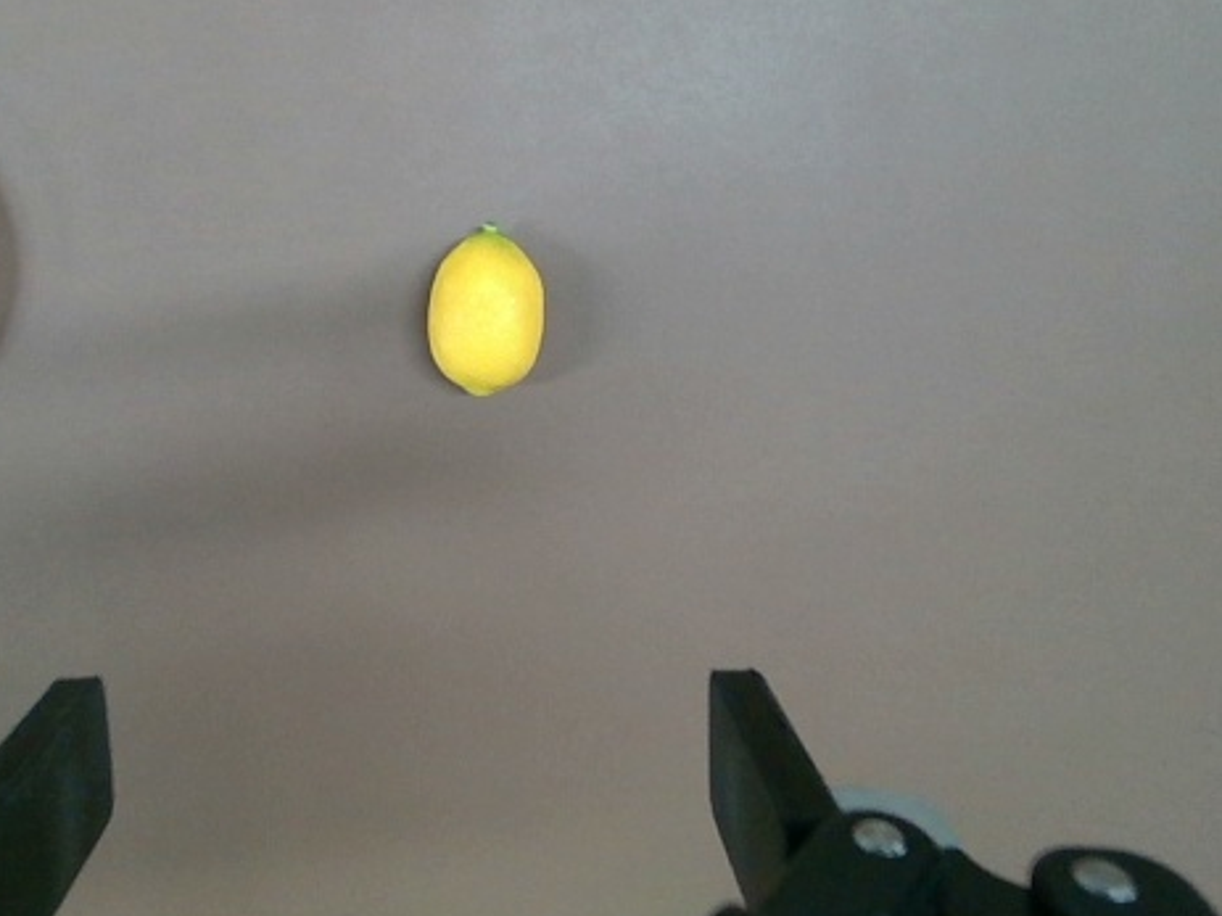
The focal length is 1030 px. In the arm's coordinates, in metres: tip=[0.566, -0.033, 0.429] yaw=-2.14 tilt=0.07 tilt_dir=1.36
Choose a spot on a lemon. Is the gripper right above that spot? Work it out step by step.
Lemon: at (486, 286)
Spot straight below the gripper: (498, 329)
Gap right in the image ≈ -0.006 m
Gap up in the image ≈ 0.022 m
Image right, in the arm's axes = (cos(yaw), sin(yaw)) = (cos(-2.14), sin(-2.14)) = (-0.539, -0.842)
Image up, in the arm's axes = (-sin(yaw), cos(yaw)) = (0.842, -0.539)
Move = gap right × image right + gap up × image up = -0.006 × (-0.539, -0.842) + 0.022 × (0.842, -0.539) = (0.022, -0.007) m
Target = tip + move = (0.566, -0.033) + (0.022, -0.007) = (0.588, -0.040) m
Length of the move = √(0.022² + (-0.007)²) = 0.023 m
Lined up (within 0.02 m)? 0.023 ≥ 0.02, so no
